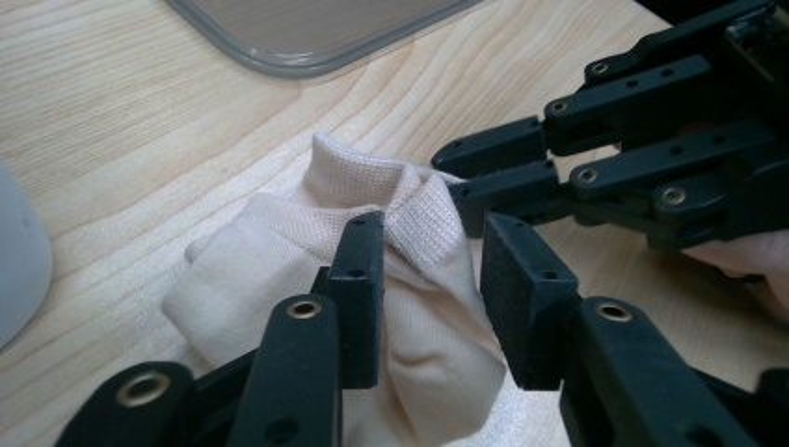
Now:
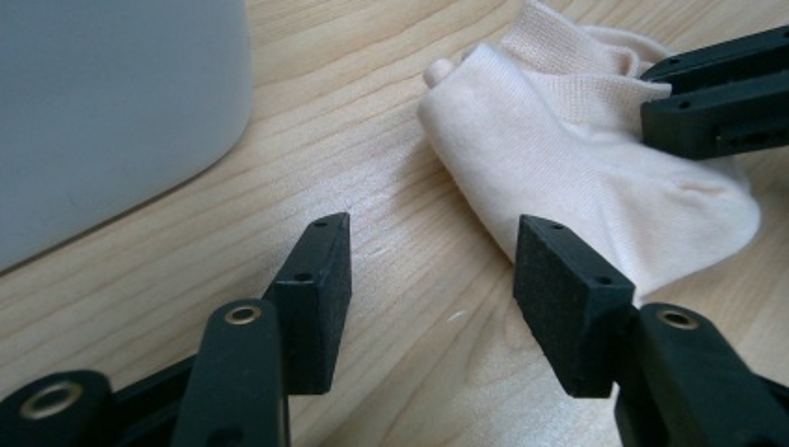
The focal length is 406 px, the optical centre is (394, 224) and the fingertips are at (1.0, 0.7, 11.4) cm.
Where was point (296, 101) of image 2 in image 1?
[117, 243]
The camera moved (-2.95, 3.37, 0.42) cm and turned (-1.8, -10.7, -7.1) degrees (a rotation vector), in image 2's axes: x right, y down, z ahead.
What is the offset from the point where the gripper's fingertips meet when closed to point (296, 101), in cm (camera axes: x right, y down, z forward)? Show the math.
Match in image 1: (117, 243)
Lens distortion: small
Corrected for the turn = (117, 243) rotated by (1.8, 10.7, 7.1) degrees = (217, 202)
Disparity in y = 202 - 101 = 101 px
Pixels from centre = 202 - 224 = -22 px
Depth = (focal length · move down - pixels from centre · move ahead) / disparity = (406 · 3.37 - (-22) · 0.42) / 101 = (1368.22 - (-9.24)) / 101 = 1377.46 / 101 = 13.6 cm
Right of the camera = (x - centre x) · depth / focal length = (296 - 394) · 13.6 / 406 = -3.3 cm
Down from the camera = (y - centre y) · depth / focal length = (101 - 224) · 13.6 / 406 = -4.1 cm
From the fingertips = (right, down, depth) - fingertips = (-3.3, -4.1, 13.6) - (1.0, 0.7, 11.4) = (-4.3, -4.8, 2.2) cm
Would closing now pinch that exact spot? no
